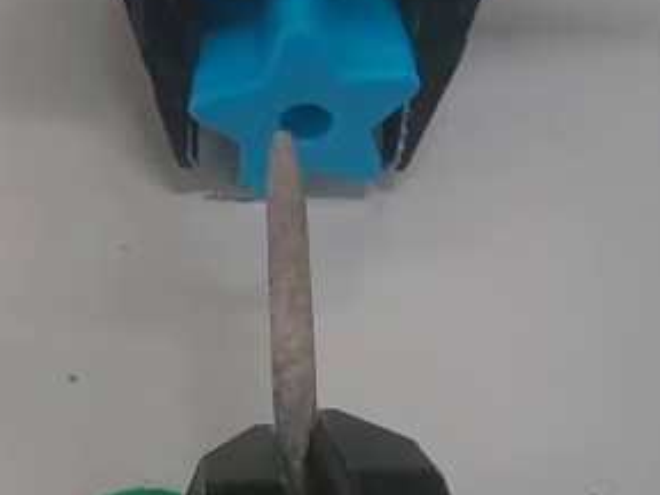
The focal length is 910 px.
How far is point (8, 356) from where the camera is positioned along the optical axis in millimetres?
135

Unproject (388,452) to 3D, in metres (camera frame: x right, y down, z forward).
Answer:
(0.005, 0.018, 0.080)

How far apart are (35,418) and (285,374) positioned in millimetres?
54

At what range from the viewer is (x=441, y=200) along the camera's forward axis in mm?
164

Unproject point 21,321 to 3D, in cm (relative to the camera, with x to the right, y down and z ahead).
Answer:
(-4.9, 1.2, 13.9)

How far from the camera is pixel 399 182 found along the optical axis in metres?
0.165

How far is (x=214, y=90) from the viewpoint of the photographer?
5.48 inches

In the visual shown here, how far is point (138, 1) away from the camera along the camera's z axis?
137 mm

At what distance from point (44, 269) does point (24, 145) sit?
0.027m

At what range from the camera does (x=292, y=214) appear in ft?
0.376

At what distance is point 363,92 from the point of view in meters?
0.140

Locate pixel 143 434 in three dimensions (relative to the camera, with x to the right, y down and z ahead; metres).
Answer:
(-0.028, 0.028, 0.129)

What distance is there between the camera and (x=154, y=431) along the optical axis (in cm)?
13.0

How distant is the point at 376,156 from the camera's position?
0.152 m
